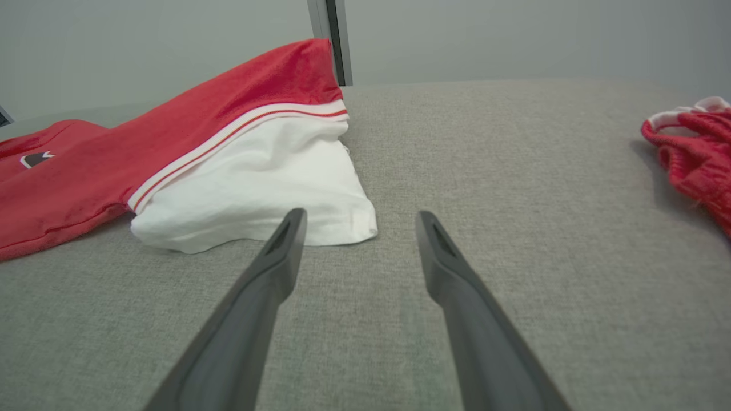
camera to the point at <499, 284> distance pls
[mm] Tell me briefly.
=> From where the picture was taken, the point at <499, 284> is about 137 mm away.
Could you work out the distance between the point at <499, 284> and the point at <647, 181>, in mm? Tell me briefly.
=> The Euclidean distance from the point at <499, 284> to the point at <647, 181> measures 140 mm.
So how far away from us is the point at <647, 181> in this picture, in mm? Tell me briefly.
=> Relative to the camera, the point at <647, 181> sits at a depth of 180 mm.
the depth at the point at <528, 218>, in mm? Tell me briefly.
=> The range from the camera to the point at <528, 218> is 164 mm.
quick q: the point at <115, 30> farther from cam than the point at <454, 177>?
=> yes
